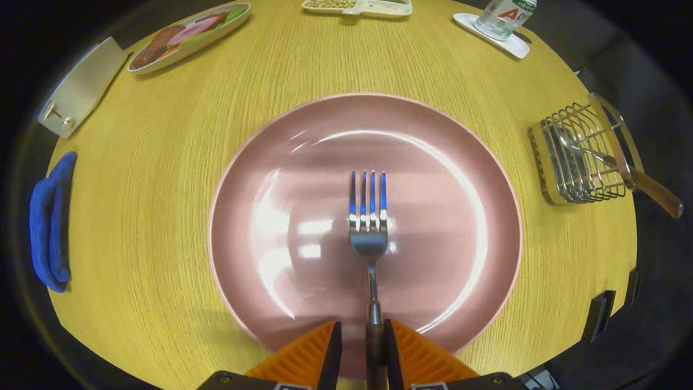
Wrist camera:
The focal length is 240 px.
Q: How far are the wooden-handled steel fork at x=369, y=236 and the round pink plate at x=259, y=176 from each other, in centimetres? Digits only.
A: 8.3
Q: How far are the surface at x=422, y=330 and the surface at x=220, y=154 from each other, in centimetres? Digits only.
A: 20.8
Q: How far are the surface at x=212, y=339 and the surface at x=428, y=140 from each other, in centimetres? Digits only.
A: 23.3
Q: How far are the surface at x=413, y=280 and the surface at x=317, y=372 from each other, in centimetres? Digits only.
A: 9.2
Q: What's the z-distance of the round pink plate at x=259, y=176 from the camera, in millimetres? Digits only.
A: 149
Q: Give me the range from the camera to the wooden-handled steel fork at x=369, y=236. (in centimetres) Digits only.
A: 14.5
